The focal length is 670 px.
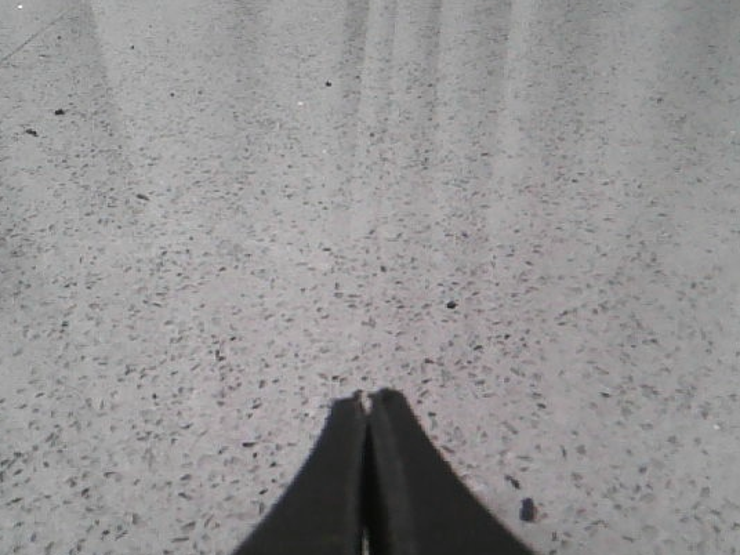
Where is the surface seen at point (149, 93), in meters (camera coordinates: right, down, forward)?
(-0.110, -0.092, 0.337)

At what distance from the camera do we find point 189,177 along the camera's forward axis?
27.1cm

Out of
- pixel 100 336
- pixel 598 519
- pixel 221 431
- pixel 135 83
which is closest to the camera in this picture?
pixel 598 519

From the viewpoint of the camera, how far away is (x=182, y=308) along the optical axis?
0.21 metres

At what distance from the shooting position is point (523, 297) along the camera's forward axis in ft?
0.69

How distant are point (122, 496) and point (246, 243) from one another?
0.10 m

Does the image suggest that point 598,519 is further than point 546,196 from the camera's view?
No

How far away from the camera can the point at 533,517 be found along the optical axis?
15.1 centimetres

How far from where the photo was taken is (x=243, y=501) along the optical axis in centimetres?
15.6

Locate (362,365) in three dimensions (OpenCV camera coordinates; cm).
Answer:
(-0.2, 2.4, 18.8)

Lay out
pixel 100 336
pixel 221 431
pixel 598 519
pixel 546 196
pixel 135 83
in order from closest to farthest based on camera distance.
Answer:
pixel 598 519, pixel 221 431, pixel 100 336, pixel 546 196, pixel 135 83

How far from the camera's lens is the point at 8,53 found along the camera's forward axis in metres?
0.38

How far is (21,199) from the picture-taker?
260mm

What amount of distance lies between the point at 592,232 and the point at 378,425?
6.27 inches

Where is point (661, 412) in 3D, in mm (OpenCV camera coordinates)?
(74, 34, 173)

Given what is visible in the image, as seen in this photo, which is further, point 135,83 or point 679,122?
point 135,83

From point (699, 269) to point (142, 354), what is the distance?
173mm

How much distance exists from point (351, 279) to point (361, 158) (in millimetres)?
80

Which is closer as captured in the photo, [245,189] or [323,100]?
[245,189]

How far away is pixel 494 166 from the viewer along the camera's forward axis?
27.2 centimetres

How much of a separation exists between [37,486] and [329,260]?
10.6 centimetres

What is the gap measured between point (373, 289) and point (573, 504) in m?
0.09

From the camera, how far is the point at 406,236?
0.771 ft
